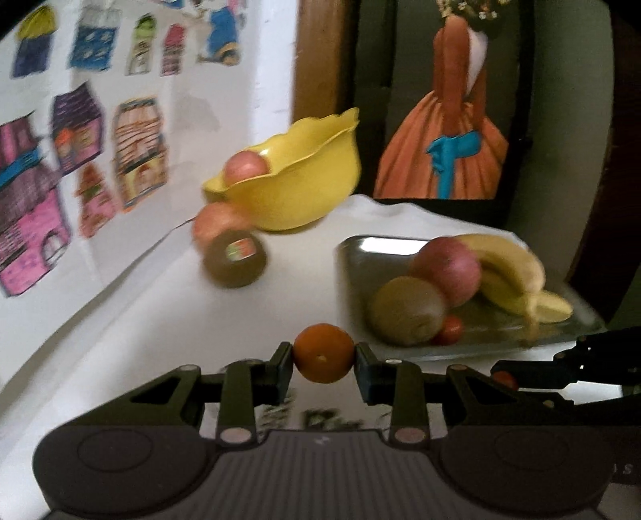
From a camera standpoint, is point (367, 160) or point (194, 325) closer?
point (194, 325)

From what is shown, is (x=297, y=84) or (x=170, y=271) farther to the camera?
(x=297, y=84)

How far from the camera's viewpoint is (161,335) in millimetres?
217

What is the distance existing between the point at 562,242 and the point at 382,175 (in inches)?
33.49

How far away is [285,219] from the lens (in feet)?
1.15

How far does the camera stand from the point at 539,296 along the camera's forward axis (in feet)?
0.80

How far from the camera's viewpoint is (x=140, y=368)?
18.5cm

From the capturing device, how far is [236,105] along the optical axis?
1.321 ft

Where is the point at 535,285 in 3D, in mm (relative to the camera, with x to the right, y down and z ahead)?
(197, 7, 225)

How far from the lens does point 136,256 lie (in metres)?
0.25

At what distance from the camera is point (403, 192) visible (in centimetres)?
85.8

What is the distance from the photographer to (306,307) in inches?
10.50

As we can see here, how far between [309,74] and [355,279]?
39.5 centimetres

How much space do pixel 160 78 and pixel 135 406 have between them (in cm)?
30.6

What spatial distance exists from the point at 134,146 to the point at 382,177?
2.296 feet

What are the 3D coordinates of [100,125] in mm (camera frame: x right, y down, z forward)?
(-181, -125, 166)

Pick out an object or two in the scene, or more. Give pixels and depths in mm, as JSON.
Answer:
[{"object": "banana", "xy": [509, 268], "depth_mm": 249}, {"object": "red apple", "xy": [447, 271], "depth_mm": 239}, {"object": "stickered kiwi", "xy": [234, 262], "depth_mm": 257}, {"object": "white tablecloth", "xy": [160, 320], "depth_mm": 230}, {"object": "yellow bowl", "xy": [297, 192], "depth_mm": 319}]

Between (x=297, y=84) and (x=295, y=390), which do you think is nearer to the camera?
(x=295, y=390)
